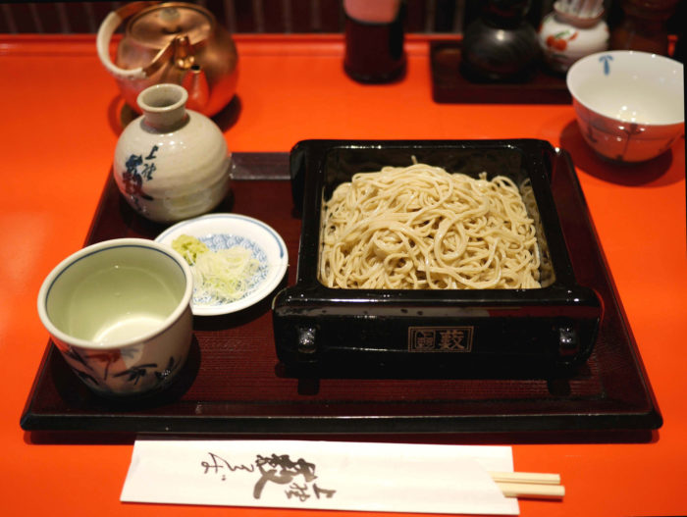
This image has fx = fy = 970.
depth to the black lacquer serving tray at pixel (359, 401) = 547mm
the black lacquer seiro box at pixel (432, 313) distance from lens = 533mm
dist the black lacquer seiro box at pixel (432, 313) to the floral patterned teacup at pixel (121, 315) = 189mm
viewer distance to the floral patterned teacup at pixel (121, 315) = 581mm
camera depth of the wooden chopstick at pixel (529, 485) = 518mm
the cold soba noodle pile at pixel (428, 232) camera distance = 598mm
